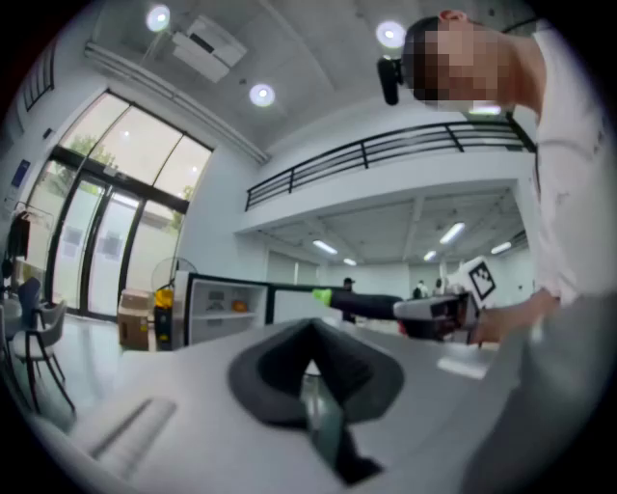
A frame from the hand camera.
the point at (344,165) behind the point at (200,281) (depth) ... 187 cm
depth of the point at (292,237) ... 416 cm
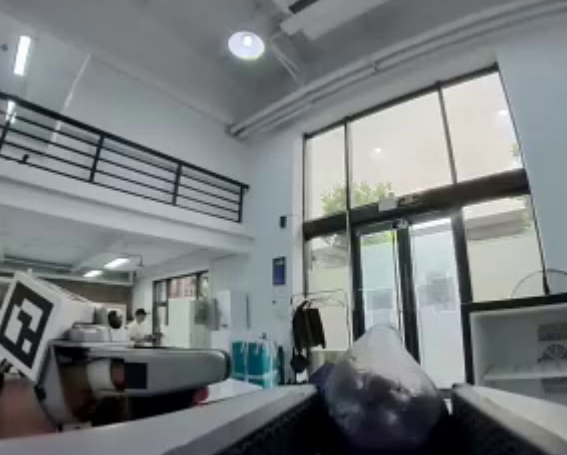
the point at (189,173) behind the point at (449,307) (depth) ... 173 cm
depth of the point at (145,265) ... 627 cm
